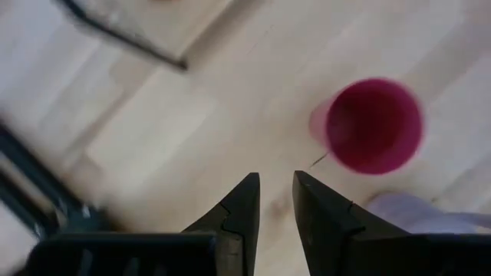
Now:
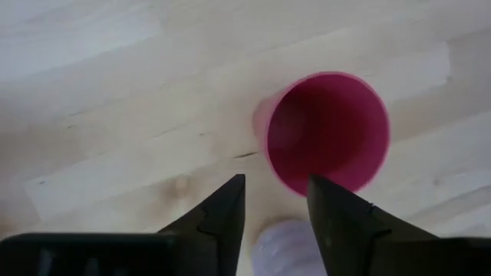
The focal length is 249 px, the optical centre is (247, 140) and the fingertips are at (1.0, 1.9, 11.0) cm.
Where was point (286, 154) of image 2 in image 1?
[349, 145]
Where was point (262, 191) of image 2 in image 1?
[344, 182]
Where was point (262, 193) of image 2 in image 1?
[345, 184]
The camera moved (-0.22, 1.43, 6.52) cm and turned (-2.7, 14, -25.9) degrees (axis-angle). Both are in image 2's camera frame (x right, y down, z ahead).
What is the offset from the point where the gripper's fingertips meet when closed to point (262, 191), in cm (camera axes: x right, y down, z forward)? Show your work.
In image 1: (344, 182)
Lens distortion: small
Corrected for the turn = (344, 182) rotated by (2.7, -14, 25.9) degrees = (257, 191)
Shift in x = 257 - 262 = -5 px, too small to triangulate
Depth: about 28.5 cm
Right of the camera = (x - centre x) * depth / focal length = (262 - 247) * 28.5 / 249 = 1.7 cm
Down from the camera = (y - centre y) * depth / focal length = (191 - 140) * 28.5 / 249 = 5.8 cm
From the fingertips = (right, down, depth) - fingertips = (1.7, 5.8, 28.5) - (1.0, 1.9, 11.0) = (0.7, 3.9, 17.5) cm
Between the fingers? no
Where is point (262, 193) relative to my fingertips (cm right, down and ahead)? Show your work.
In image 1: (345, 184)
Lens distortion: small
Corrected for the turn = (345, 184) rotated by (2.7, -14, 25.9) degrees = (257, 193)
Shift in x = 257 - 262 = -5 px, too small to triangulate
Depth: about 28.6 cm
Right of the camera = (x - centre x) * depth / focal length = (262 - 247) * 28.6 / 249 = 1.7 cm
Down from the camera = (y - centre y) * depth / focal length = (193 - 140) * 28.6 / 249 = 6.1 cm
From the fingertips = (right, down, depth) - fingertips = (1.7, 6.1, 28.6) - (1.0, 1.9, 11.0) = (0.7, 4.2, 17.6) cm
Between the fingers? no
